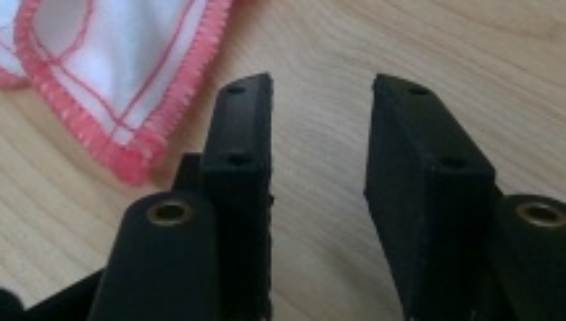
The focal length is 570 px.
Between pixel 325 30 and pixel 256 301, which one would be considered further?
pixel 325 30

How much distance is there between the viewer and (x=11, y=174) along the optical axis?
0.151m

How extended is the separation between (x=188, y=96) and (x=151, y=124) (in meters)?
0.013

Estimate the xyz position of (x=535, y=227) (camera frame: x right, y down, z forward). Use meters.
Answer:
(0.028, 0.007, 0.066)

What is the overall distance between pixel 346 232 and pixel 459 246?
6.8cm

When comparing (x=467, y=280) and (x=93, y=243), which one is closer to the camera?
(x=467, y=280)

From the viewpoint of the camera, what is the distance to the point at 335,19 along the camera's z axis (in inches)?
6.53

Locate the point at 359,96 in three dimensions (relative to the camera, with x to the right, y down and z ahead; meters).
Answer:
(0.021, -0.018, 0.156)

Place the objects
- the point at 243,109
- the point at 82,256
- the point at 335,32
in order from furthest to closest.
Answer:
1. the point at 335,32
2. the point at 82,256
3. the point at 243,109

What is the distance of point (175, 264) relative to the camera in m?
0.064

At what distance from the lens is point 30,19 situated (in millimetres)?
151

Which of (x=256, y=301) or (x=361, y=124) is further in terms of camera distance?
(x=361, y=124)

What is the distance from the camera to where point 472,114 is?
0.152 metres

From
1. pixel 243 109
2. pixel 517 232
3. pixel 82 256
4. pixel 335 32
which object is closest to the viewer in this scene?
pixel 517 232

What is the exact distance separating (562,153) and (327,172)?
5.9 centimetres

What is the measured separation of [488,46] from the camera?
16.0cm

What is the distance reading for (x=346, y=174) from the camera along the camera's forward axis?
0.483ft

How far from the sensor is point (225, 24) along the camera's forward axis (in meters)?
0.161

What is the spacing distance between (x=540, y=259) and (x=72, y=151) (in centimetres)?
12.5

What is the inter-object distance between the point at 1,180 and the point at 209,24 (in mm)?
70

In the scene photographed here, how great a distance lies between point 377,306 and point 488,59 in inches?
2.95

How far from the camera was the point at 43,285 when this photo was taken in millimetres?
139

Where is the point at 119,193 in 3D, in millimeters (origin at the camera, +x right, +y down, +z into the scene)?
(-42, 8, 148)
